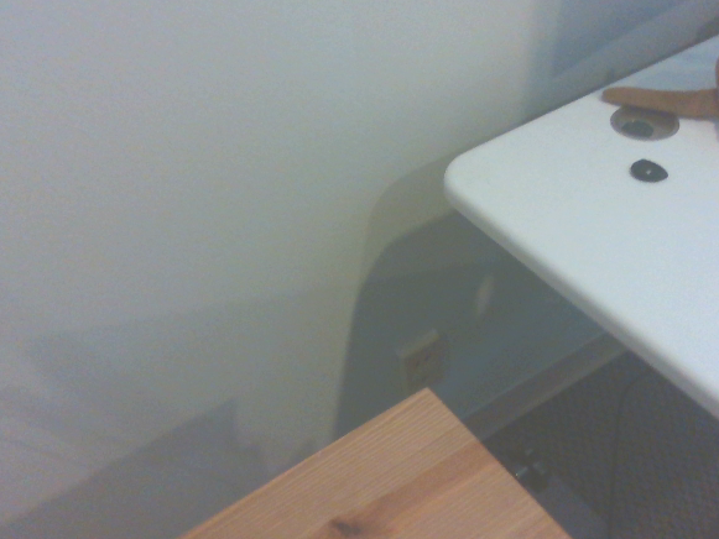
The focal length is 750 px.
Q: Tell me if the surface at (610, 362) is farther away than the surface at (98, 236). Answer in JSON.
A: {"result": true}
Q: what is distance of the white tabletop at (592, 230) to the camera
Use centimeters. Answer in JSON.
A: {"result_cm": 69.9}
Q: Depth of the surface at (628, 423) from the viewer (centimeters)? Answer in JSON.
A: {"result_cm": 139.9}
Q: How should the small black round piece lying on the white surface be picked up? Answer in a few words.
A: Pinch it gently by its edges.
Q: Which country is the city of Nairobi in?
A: Nairobi is in Kenya.
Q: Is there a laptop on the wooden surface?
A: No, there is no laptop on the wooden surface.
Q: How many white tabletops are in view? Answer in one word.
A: One
